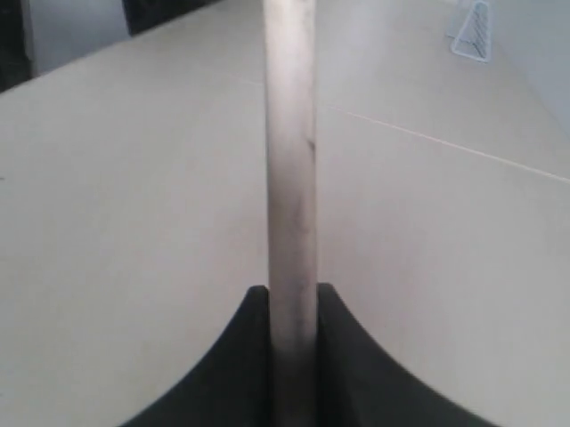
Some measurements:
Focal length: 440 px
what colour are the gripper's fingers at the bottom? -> they're black.
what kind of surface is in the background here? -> it's a plain, smooth, pale surface with a thin line running across it.
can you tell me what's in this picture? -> a long, pale, stick-like object runs down the middle of the view between two dark gripper fingers, with a plain light surface behind it.
How far away does the spot seen at (291, 160) sit from the point where this was shot? Tell me briefly. -> 8.4 centimeters, roughly.
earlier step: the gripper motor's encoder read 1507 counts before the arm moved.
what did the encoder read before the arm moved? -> 1507 counts
